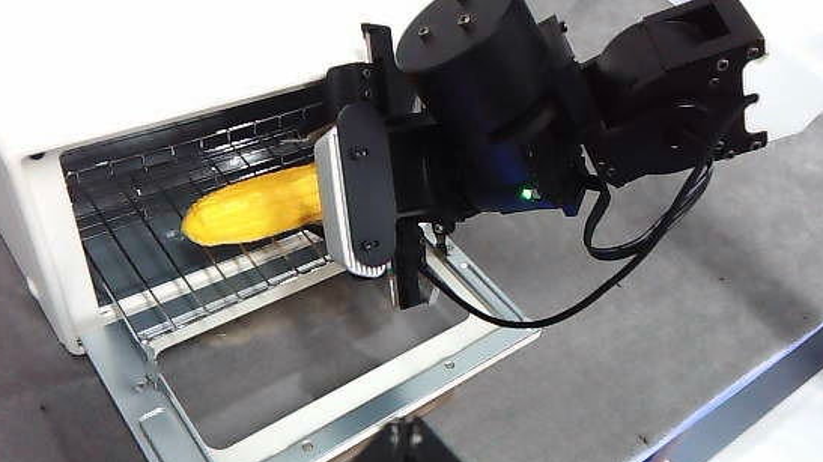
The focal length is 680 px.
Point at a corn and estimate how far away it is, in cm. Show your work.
Position in the image: (247, 211)
Edges: (243, 179), (259, 241)
Span in the image = sqrt((259 - 243)^2 + (241 - 179)^2) = 64 px
Physical span: about 4.2 cm
Depth = focal length * physical span / span in the image = 680 * 4.2 / 64 = 44.6 cm
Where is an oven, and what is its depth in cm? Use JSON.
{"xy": [140, 30], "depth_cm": 39.6}
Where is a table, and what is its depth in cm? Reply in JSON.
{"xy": [3, 453], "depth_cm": 43.1}
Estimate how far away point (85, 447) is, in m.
0.443
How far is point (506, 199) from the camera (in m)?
0.334
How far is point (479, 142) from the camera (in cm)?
31.2
